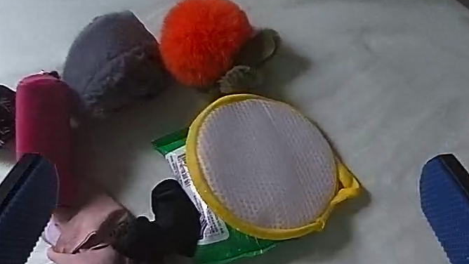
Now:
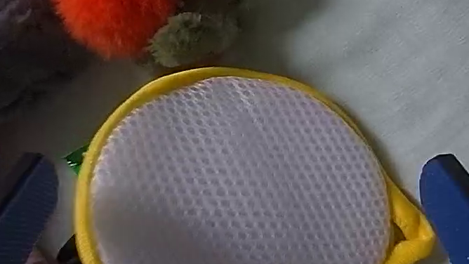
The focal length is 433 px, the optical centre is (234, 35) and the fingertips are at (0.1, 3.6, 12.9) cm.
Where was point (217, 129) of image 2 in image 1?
[256, 119]
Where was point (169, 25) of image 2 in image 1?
[233, 70]
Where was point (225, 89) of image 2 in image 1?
[257, 105]
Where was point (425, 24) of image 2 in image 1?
[360, 82]
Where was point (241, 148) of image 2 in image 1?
[265, 135]
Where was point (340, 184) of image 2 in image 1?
[313, 158]
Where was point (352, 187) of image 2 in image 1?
[319, 160]
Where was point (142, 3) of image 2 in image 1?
[216, 58]
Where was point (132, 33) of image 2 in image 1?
[209, 72]
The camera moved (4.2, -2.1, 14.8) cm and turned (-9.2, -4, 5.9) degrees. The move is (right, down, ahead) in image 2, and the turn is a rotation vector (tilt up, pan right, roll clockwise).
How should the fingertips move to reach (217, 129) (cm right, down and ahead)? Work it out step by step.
Match in image 1: (256, 119)
Lens distortion: small
Corrected for the turn = (256, 119) rotated by (9.2, 4, -5.9) degrees = (291, 45)
Disparity in y = 45 - 129 = -84 px
Pixels from centre = 45 - 35 = 10 px
Depth = (focal length * move down - pixels from centre * move ahead) / disparity = (433 * (-2.1) - 10 * 14.8) / (-84) = (-909.3 - 148) / (-84) = -1057.3 / (-84) = 12.6 cm
Right of the camera = (x - centre x) * depth / focal length = (217 - 234) * 12.6 / 433 = -0.5 cm
Down from the camera = (y - centre y) * depth / focal length = (129 - 35) * 12.6 / 433 = 2.7 cm
Offset = (right, down, depth) - fingertips = (-0.5, 2.7, 12.6) - (0.1, 3.6, 12.9) = (-0.6, -0.9, -0.3) cm
Would the fingertips close on that exact spot? yes
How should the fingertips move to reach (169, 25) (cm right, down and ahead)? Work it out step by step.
Match in image 1: (233, 70)
Lens distortion: small
Corrected for the turn = (233, 70) rotated by (9.2, 4, -5.9) degrees = (263, -1)
Disparity in x = 263 - 169 = 94 px
Pixels from centre = 263 - 234 = 29 px
Depth = (focal length * move right - pixels from centre * move ahead) / disparity = (433 * 4.2 - 29 * 14.8) / 94 = (1818.6 - 429.2) / 94 = 1389.4 / 94 = 14.8 cm
Right of the camera = (x - centre x) * depth / focal length = (169 - 234) * 14.8 / 433 = -2.2 cm
Down from the camera = (y - centre y) * depth / focal length = (25 - 35) * 14.8 / 433 = -0.3 cm
Offset = (right, down, depth) - fingertips = (-2.2, -0.3, 14.8) - (0.1, 3.6, 12.9) = (-2.3, -3.9, 1.9) cm
Would the fingertips close on that exact spot? no
